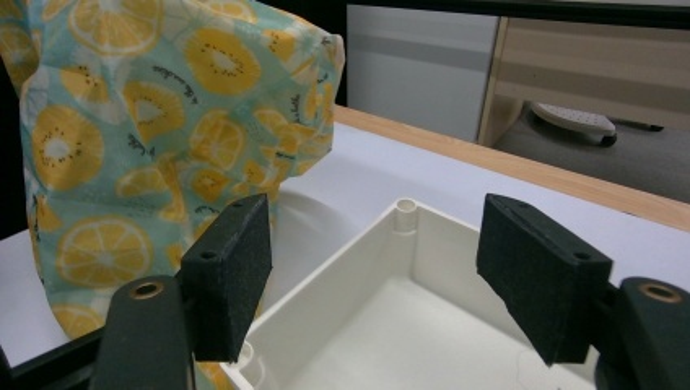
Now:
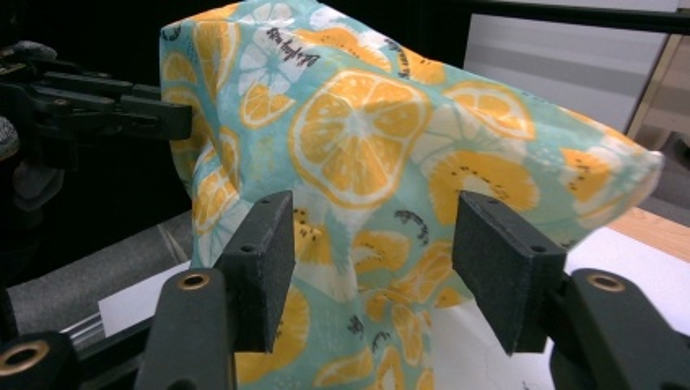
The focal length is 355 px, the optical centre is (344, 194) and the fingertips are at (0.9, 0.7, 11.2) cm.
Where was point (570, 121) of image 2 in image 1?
[276, 15]
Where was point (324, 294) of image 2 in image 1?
[111, 125]
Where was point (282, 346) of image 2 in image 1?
[85, 163]
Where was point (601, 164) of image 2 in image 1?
[287, 35]
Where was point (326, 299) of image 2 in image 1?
[113, 128]
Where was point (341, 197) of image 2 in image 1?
[102, 50]
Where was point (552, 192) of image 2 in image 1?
[262, 54]
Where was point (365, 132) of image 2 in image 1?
[115, 9]
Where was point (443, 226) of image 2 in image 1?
[210, 93]
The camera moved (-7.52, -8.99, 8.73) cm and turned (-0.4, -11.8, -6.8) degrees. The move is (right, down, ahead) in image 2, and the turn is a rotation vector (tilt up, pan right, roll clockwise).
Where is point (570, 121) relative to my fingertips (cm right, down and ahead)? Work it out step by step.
Same point in image 1: (276, 15)
Lens distortion: small
Without the rotation = (276, 15) rotated by (0.4, 11.8, 6.8) degrees = (371, 12)
Parallax in x = 371 - 570 = -199 px
Pixels from centre = 371 - 344 = 27 px
Depth = (focal length * move right - pixels from centre * move ahead) / parallax = (355 * (-7.52) - 27 * 8.73) / (-199) = (-2669.6 - 235.71) / (-199) = -2905.31 / (-199) = 14.6 cm
Right of the camera = (x - centre x) * depth / focal length = (570 - 344) * 14.6 / 355 = 9.3 cm
Down from the camera = (y - centre y) * depth / focal length = (121 - 194) * 14.6 / 355 = -3.0 cm
From the fingertips = (right, down, depth) - fingertips = (9.3, -3.0, 14.6) - (0.9, 0.7, 11.2) = (8.4, -3.7, 3.4) cm
Would the fingertips close on that exact spot? no
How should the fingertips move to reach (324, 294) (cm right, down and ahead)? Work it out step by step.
Same point in image 1: (111, 125)
Lens distortion: small
Without the rotation = (111, 125) rotated by (0.4, 11.8, 6.8) degrees = (212, 109)
Parallax in y = 109 - 294 = -185 px
Pixels from centre = 109 - 194 = -85 px
Depth = (focal length * move down - pixels from centre * move ahead) / parallax = (355 * (-8.99) - (-85) * 8.73) / (-185) = (-3191.45 - (-742.05)) / (-185) = -2449.4 / (-185) = 13.2 cm
Right of the camera = (x - centre x) * depth / focal length = (324 - 344) * 13.2 / 355 = -0.7 cm
Down from the camera = (y - centre y) * depth / focal length = (294 - 194) * 13.2 / 355 = 3.7 cm
From the fingertips = (right, down, depth) - fingertips = (-0.7, 3.7, 13.2) - (0.9, 0.7, 11.2) = (-1.6, 3.0, 2.0) cm
Would the fingertips close on that exact spot? no
